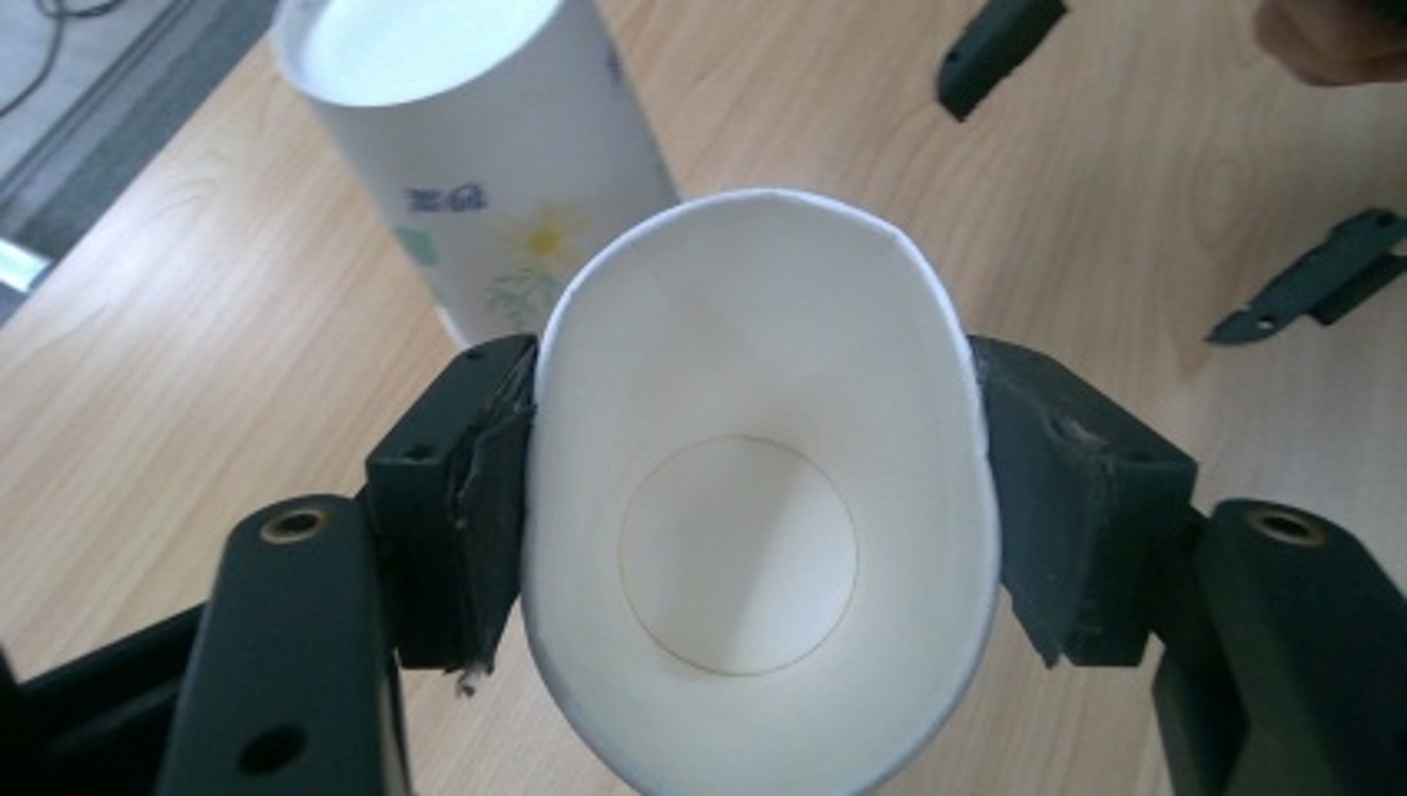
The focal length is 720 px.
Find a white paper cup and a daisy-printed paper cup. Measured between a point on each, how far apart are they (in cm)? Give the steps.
White paper cup: pixel (764, 548), depth ≈ 13.2 cm
Daisy-printed paper cup: pixel (472, 97), depth ≈ 11.4 cm
Offset across the image ≈ 8.9 cm
Depth offset = 13.2 − 11.4 = 1.8 cm
Straight-line distance = √(offset across the image² + depth offset²) = √(8.9² + 1.8²) = 9.1 cm
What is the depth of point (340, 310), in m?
0.324
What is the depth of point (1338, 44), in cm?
19.0
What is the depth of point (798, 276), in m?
0.110
